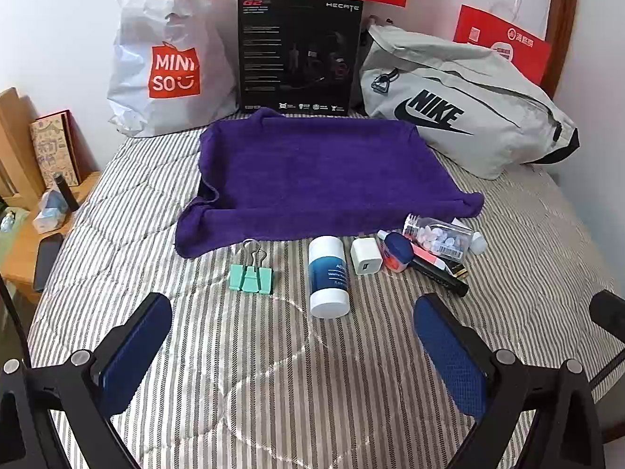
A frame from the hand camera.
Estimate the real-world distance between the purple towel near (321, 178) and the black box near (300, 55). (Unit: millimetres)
About 233 millimetres
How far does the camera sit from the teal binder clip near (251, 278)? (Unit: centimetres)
About 28 centimetres
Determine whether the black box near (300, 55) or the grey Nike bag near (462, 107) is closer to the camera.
The grey Nike bag
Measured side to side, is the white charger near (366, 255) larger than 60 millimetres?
Nope
